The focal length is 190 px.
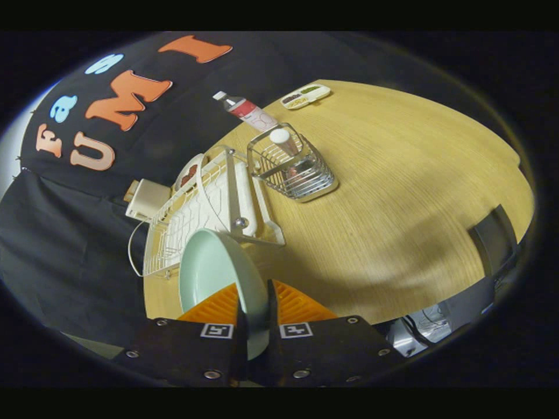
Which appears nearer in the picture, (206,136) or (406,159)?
(406,159)

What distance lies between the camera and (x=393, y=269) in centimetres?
20.2

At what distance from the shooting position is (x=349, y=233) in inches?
10.17

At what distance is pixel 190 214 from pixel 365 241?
454 millimetres

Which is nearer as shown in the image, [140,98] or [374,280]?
[374,280]

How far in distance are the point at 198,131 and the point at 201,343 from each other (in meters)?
0.784

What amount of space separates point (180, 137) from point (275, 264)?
68.0cm

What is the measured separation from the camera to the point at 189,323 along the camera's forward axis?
0.067 meters

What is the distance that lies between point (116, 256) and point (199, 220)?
2.793 feet

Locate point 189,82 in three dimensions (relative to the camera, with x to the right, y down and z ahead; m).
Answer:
(-0.282, -0.515, 0.460)

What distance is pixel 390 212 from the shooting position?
9.17 inches

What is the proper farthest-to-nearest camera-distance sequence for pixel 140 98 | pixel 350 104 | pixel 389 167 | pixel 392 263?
pixel 140 98 → pixel 350 104 → pixel 389 167 → pixel 392 263

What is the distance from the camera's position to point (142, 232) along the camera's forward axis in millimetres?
953

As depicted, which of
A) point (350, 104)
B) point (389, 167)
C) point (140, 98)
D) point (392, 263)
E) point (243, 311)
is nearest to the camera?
point (243, 311)

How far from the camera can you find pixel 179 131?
2.050ft

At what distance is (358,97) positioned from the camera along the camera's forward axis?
328 millimetres

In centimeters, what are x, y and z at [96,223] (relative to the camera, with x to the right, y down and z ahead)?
(-104.3, 8.2, 72.2)

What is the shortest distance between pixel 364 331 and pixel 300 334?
31 millimetres

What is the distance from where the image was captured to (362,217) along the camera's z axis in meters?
0.255

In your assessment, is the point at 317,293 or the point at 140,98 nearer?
the point at 317,293

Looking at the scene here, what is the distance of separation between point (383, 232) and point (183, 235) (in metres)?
0.485

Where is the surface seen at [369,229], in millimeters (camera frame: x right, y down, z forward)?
(125, 30, 243)

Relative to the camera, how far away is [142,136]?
0.579 metres
